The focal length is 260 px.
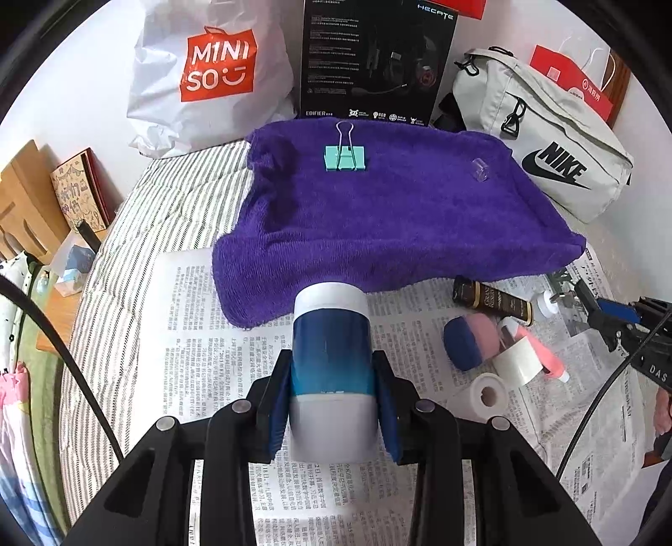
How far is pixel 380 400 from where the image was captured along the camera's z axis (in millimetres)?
92

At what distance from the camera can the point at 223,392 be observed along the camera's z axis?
137mm

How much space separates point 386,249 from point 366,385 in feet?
0.301

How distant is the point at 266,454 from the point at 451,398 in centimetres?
12.2

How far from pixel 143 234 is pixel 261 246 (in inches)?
6.34

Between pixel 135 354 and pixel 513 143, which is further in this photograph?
pixel 513 143

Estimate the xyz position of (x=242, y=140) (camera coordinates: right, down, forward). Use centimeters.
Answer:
(-12.1, -20.6, 29.3)

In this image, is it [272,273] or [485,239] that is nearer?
[272,273]

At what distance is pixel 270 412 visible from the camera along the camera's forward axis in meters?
0.075

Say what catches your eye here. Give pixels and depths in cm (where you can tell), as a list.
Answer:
- teal binder clip (345,156): 24.3 cm
- purple towel (387,219): 21.5 cm
- small clear cap (480,169)
- black headset box (373,63)
- Miniso bag (214,71)

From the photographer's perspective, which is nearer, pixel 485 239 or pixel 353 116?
pixel 485 239

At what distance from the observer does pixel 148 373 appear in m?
0.135

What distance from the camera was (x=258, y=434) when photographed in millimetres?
69

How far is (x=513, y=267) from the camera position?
0.184 meters

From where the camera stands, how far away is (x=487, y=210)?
240mm

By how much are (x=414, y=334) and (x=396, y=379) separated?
8.0 cm

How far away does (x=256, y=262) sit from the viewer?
0.143 metres

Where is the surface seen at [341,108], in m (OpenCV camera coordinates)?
(0.014, -0.273, 0.314)
